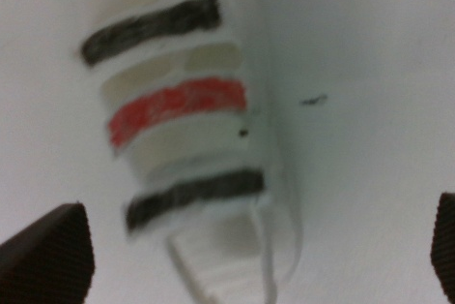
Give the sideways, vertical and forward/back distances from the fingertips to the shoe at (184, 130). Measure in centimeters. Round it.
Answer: left: 3cm, up: 2cm and forward: 3cm
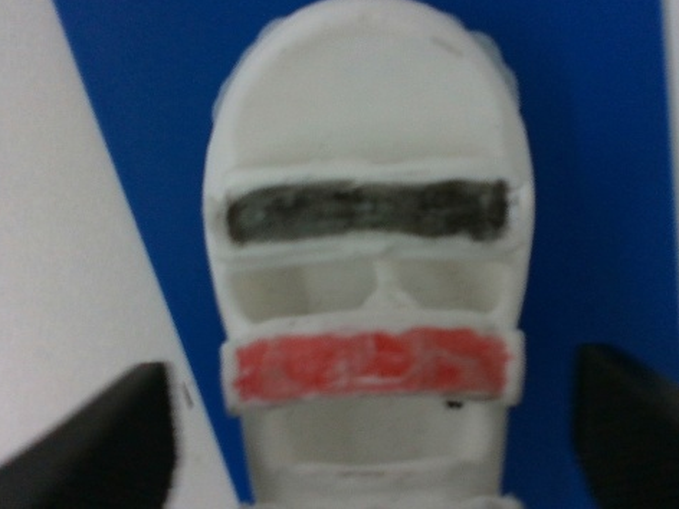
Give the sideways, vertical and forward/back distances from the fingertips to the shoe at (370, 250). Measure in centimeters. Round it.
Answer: left: 0cm, up: 4cm and back: 1cm
